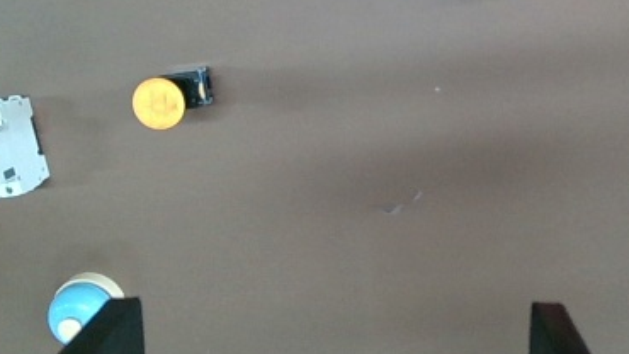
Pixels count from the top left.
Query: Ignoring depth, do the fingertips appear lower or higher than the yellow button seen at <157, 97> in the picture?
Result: lower
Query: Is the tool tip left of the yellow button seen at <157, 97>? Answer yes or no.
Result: no
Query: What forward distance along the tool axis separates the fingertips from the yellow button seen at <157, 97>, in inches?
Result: 12.9
